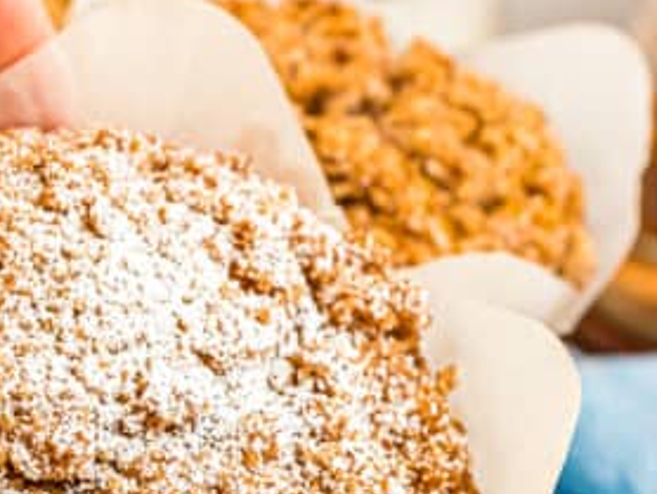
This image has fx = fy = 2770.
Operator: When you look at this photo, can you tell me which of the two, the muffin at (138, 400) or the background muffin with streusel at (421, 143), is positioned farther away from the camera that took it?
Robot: the background muffin with streusel
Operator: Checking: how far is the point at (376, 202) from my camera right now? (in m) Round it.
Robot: approx. 0.39 meters
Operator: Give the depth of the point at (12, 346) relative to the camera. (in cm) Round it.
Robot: approx. 33 centimeters
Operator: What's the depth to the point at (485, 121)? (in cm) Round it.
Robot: approx. 41 centimeters
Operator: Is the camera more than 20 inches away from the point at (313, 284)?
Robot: no
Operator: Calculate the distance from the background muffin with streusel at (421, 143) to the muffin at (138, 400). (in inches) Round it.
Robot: approx. 3 inches
